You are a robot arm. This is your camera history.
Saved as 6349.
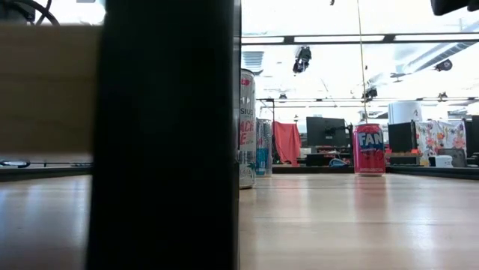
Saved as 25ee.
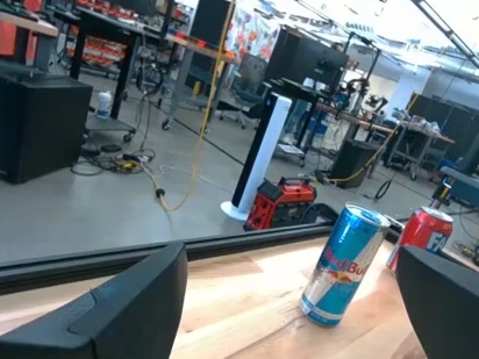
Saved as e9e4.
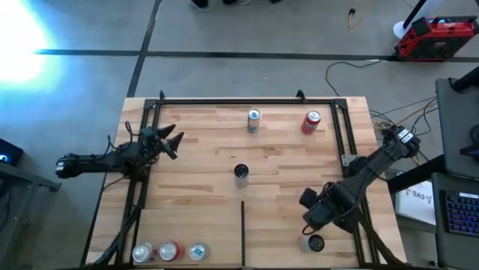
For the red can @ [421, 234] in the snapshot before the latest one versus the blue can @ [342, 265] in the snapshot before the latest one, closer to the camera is the blue can.
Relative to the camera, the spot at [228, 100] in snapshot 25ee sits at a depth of 511 cm.
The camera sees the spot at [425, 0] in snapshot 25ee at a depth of 448 cm.
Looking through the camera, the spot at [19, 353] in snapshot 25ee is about 4 cm away.
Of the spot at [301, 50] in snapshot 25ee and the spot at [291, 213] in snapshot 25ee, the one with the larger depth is the spot at [301, 50] in snapshot 25ee.
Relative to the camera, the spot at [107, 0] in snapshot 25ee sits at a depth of 300 cm.
